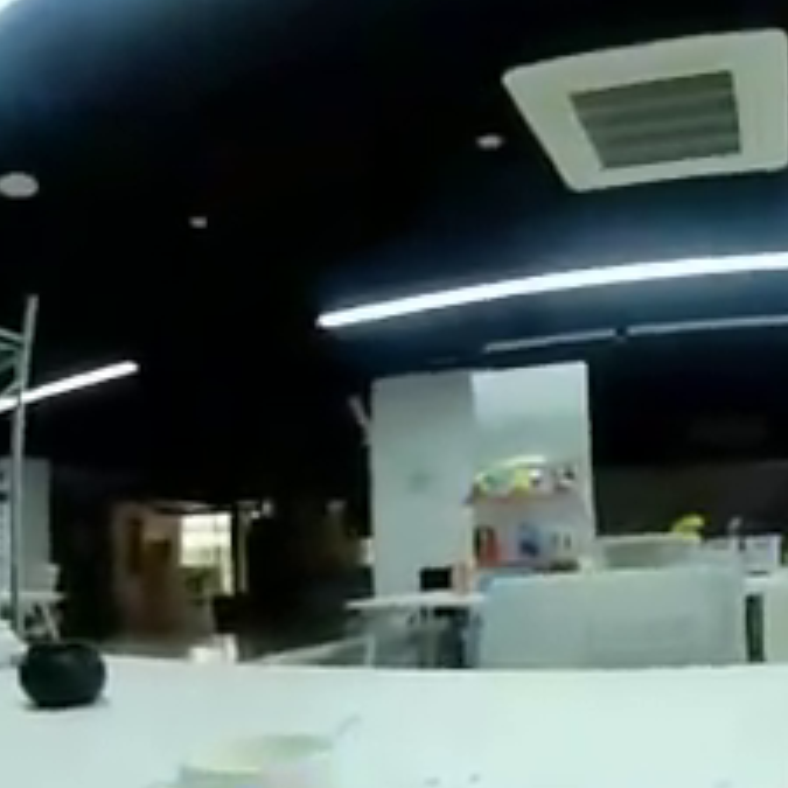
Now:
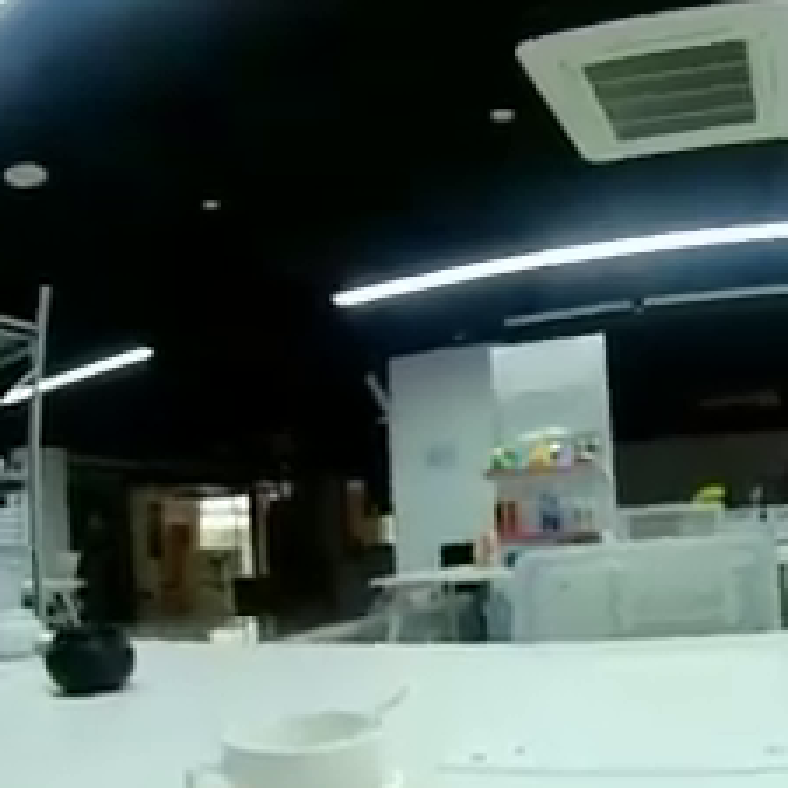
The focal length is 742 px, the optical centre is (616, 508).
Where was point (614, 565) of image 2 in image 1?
[589, 593]
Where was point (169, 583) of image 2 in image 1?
[149, 598]
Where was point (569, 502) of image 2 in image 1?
[547, 529]
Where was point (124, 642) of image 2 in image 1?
[95, 657]
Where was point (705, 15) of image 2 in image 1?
[692, 46]
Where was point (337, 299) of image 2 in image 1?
[322, 320]
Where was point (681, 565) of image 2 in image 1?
[655, 595]
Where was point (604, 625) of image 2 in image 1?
[572, 654]
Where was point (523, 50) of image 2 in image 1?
[510, 78]
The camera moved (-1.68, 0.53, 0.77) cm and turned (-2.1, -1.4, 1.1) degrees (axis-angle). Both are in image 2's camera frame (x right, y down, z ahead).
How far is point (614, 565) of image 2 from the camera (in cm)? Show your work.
Match in image 1: (589, 593)
Lens distortion: small
With the camera's turn undone = (589, 593) rotated by (2.1, 1.4, -1.1) degrees = (609, 566)
Parallax in x = 609 - 614 = -5 px, too small to triangulate
Depth: about 123.0 cm
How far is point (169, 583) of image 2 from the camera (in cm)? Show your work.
Match in image 1: (149, 598)
Lens distortion: too large to triangulate
Depth: about 482.6 cm
